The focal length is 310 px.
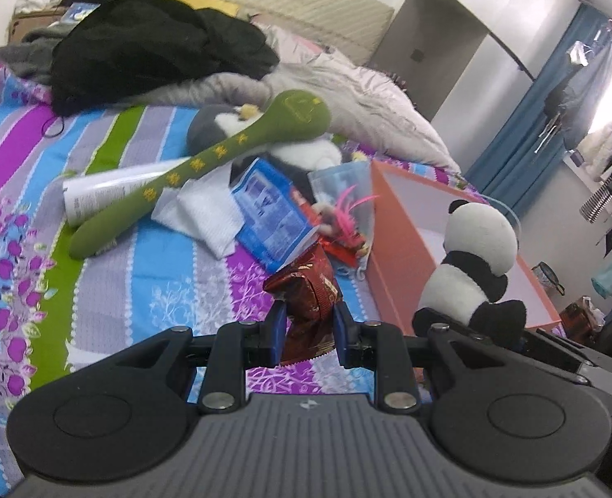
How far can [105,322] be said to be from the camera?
251 mm

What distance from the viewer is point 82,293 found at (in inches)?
10.00

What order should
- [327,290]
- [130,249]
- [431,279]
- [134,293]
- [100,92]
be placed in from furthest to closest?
[100,92] > [130,249] > [134,293] > [431,279] > [327,290]

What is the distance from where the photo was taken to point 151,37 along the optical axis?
1.432 feet

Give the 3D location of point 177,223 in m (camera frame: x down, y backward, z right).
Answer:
(-0.031, -0.374, -0.165)

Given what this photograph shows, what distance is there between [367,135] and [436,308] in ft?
2.23

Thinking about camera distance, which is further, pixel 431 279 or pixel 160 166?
pixel 160 166

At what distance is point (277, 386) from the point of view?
0.29 m

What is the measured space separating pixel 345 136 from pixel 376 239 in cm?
38.8

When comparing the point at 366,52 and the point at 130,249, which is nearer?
the point at 130,249

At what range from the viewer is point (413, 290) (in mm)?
376

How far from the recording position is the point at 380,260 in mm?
452

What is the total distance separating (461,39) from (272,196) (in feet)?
6.90

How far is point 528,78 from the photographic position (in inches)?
65.82

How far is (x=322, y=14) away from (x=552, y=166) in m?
1.99

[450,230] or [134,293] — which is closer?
[450,230]

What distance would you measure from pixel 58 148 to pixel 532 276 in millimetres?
869

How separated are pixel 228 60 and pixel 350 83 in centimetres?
60.0

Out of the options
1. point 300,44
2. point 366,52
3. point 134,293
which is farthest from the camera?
point 366,52

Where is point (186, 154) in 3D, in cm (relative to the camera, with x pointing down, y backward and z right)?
(-16.0, -48.4, -20.6)

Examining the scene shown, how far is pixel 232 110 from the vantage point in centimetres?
46.4

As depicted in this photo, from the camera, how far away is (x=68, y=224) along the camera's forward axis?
0.31 meters

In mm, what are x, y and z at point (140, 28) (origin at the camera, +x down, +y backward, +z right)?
(-433, -431, -333)
